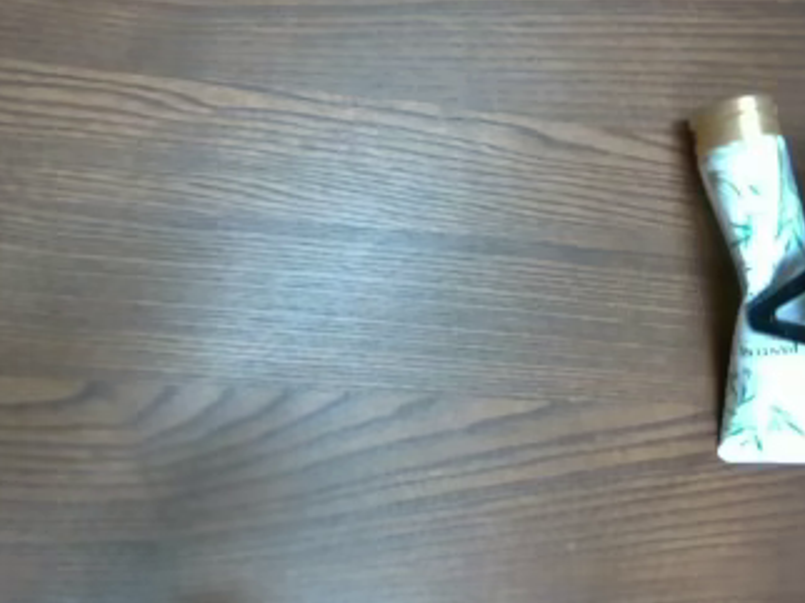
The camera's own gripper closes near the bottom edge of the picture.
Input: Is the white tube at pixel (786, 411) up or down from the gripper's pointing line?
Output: It's down in the gripper's frame.
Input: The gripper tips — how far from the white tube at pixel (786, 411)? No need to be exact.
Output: 425 millimetres away.
